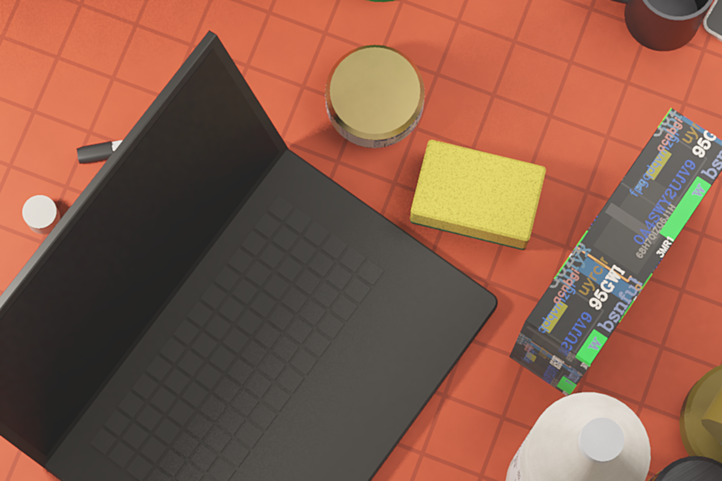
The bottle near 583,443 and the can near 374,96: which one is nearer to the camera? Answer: The bottle.
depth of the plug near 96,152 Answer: 1.75 m.
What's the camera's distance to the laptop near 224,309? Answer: 1.72 m.
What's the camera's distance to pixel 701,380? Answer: 1.68 m.
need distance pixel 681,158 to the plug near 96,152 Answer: 0.50 m.
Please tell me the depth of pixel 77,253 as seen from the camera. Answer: 1.56 m.
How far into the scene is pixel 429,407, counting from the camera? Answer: 1.71 m.
